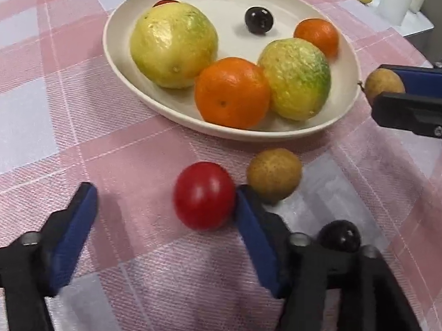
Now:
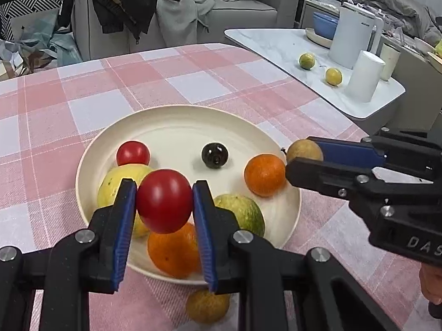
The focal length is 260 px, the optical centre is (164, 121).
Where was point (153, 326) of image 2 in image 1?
hidden
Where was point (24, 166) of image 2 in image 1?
[43, 44]
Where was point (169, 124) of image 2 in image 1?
out of view
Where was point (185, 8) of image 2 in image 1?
out of view
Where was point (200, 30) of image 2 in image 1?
out of view
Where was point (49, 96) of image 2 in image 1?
out of view
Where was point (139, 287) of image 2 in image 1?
[183, 155]
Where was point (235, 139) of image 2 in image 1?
[278, 12]
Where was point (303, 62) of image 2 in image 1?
out of view
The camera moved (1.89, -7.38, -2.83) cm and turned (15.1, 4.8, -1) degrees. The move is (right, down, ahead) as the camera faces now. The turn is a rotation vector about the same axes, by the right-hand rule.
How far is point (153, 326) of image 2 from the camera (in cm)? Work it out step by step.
Same point in image 1: hidden, so can't triangulate
Depth ~ 15.7 cm
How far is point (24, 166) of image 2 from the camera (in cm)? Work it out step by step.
Same point in image 1: (43, 44)
Lens distortion: too large to triangulate
Depth ~ 28.1 cm
